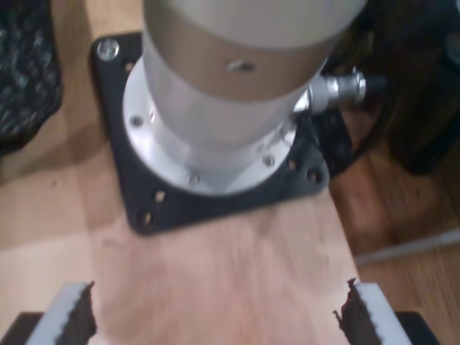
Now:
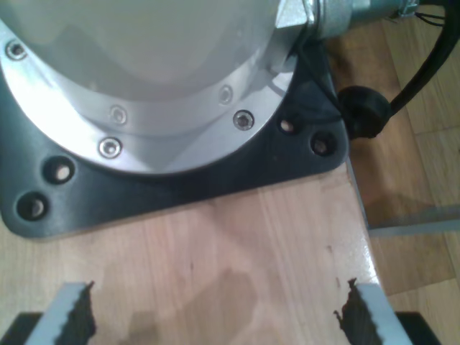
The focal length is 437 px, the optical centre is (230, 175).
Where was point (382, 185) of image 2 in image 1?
[353, 224]
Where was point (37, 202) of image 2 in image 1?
[147, 213]
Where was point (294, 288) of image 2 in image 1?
[301, 265]
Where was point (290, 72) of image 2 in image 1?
[293, 133]
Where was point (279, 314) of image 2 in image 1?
[294, 281]
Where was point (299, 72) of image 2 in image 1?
[300, 134]
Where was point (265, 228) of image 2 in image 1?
[282, 228]
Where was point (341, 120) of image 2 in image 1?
[324, 161]
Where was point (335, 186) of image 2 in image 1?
[323, 202]
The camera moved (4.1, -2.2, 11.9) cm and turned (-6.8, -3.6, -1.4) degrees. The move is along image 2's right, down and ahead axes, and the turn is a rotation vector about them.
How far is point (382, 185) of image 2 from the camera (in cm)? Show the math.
In image 1: (353, 224)
Lens distortion: small
With the camera's turn undone = (353, 224) rotated by (6.8, 3.6, 1.4) degrees = (382, 176)
Parallax in y = 176 - 185 = -9 px, too small to triangulate
Estimated depth ~ 95.6 cm
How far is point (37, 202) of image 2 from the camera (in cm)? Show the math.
In image 1: (147, 213)
Lens distortion: small
With the camera's turn undone = (147, 213) rotated by (6.8, 3.6, 1.4) degrees = (175, 159)
Parallax in x = 175 - 37 = 138 px
Pixels from centre = 175 - 230 = -55 px
Depth = (focal length * move right - pixels from centre * move ahead) / parallax = (437 * 4.1 - (-55) * 11.9) / 138 = (1791.7 - (-654.5)) / 138 = 2446.2 / 138 = 17.7 cm
